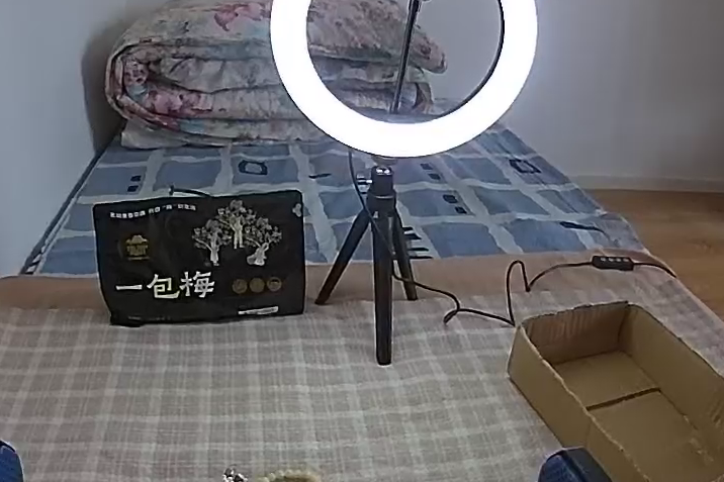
The distance separating the tripod at pixel (380, 210) and the black snack bag at pixel (183, 256) is roughly 0.224 meters.
